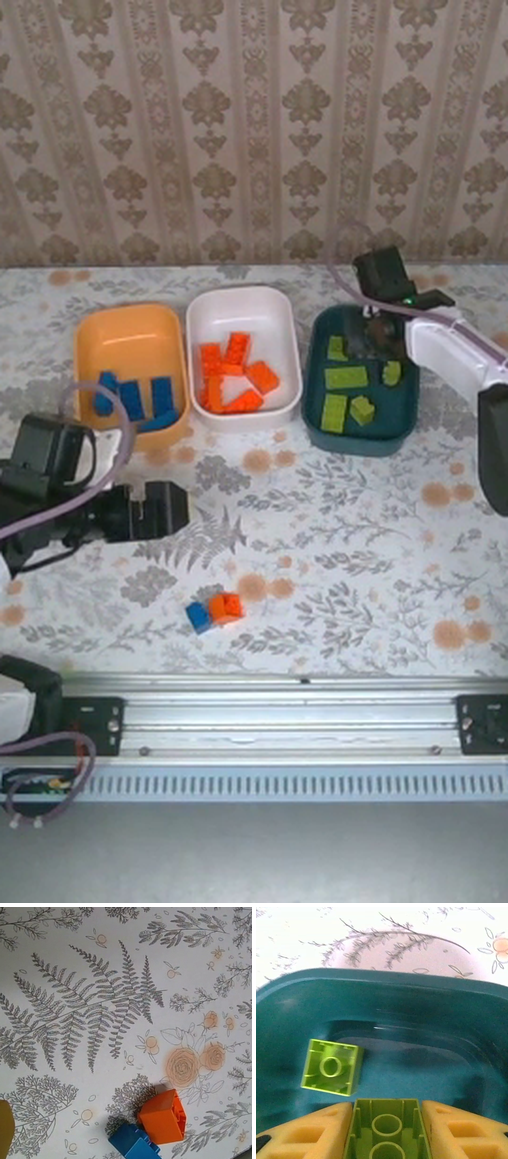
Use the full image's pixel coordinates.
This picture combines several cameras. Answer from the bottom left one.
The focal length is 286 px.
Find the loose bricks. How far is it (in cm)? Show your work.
Pixel: (162, 1118)
Endpoints: (153, 1096), (172, 1142)
Apparent span = √((172 - 153)² + (1142 - 1096)²) = 50 px
Actual span ≈ 4.1 cm
Depth = focal length × actual span / apparent span = 286 × 4.1 / 50 = 23.5 cm
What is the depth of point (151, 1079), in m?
0.26
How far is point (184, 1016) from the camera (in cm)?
27.7
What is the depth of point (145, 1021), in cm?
25.6
